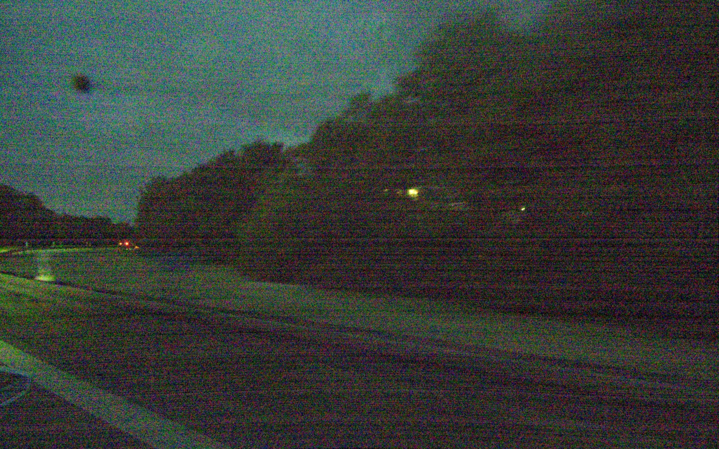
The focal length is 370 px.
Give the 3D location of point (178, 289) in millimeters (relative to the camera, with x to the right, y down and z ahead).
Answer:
(-6337, 1949, 12833)

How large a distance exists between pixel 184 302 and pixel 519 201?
11.1m

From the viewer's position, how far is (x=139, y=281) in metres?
14.3

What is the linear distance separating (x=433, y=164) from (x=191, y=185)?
40086 millimetres

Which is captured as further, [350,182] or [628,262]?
[350,182]

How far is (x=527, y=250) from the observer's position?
38.3 feet

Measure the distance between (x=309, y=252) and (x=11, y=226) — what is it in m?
65.0

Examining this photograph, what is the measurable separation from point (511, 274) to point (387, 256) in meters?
4.89

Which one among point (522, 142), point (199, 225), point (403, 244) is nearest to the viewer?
point (522, 142)

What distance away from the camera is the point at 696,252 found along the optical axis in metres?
8.21

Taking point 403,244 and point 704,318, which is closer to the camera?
point 704,318

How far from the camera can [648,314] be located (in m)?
10.7

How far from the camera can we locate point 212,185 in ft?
137

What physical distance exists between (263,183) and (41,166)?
2557 centimetres

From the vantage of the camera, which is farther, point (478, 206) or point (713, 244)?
point (478, 206)

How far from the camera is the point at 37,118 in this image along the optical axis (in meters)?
6.68

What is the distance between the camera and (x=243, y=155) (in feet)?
129

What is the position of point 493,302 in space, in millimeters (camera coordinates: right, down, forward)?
(4627, 2363, 12755)

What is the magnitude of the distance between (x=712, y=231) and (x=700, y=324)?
7.01 ft

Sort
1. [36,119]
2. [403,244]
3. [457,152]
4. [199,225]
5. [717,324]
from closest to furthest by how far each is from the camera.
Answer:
1. [36,119]
2. [717,324]
3. [457,152]
4. [403,244]
5. [199,225]

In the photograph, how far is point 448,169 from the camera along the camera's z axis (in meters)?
15.9

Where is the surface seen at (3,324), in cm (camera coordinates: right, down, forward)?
(-627, 157, 646)

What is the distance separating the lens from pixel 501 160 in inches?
494
